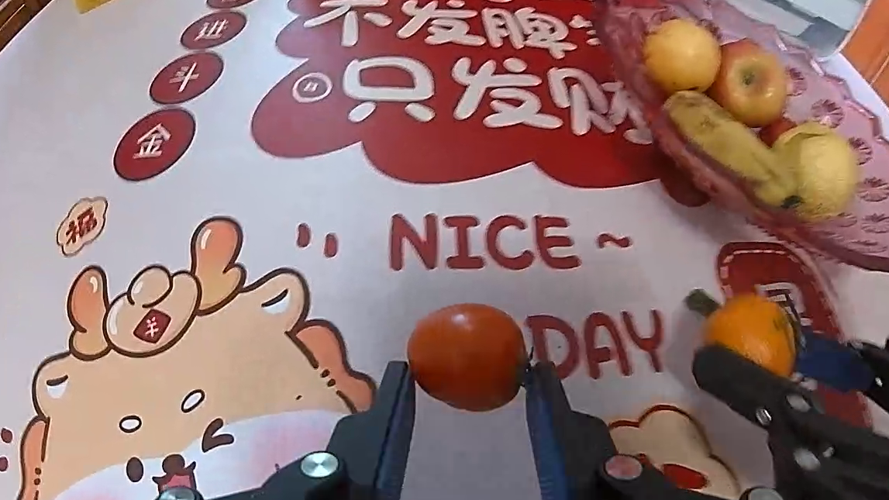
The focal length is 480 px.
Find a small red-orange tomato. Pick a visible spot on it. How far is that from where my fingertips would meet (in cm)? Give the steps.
Where the fingertips would meet: pixel (461, 381), depth ≈ 13.1 cm
Small red-orange tomato: pixel (467, 353), depth ≈ 10.7 cm
Ahead = object depth - fingertip depth = 10.7 - 13.1 = -2.4 cm
Right of the fingertips ≈ 0.1 cm
Down from the fingertips ≈ -1.3 cm
Total distance = sqrt(ahead^2 + right^2 + down^2) = sqrt((-2.4)^2 + 0.1^2 + (-1.3)^2) = 2.7 cm
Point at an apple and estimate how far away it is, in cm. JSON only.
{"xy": [752, 83], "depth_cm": 27.4}
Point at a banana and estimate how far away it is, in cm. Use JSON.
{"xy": [726, 139], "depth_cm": 20.7}
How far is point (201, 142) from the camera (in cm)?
24.3
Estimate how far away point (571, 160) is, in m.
0.273
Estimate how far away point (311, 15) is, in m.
0.334
